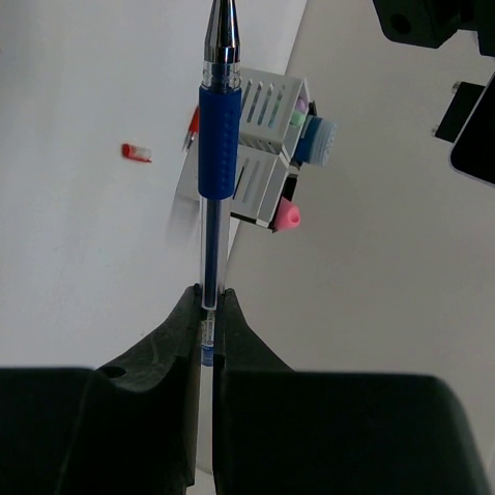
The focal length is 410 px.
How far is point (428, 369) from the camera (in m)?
0.692
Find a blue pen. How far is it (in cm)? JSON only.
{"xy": [221, 85], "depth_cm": 9.5}
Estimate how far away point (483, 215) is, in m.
0.659
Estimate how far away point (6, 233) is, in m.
0.270
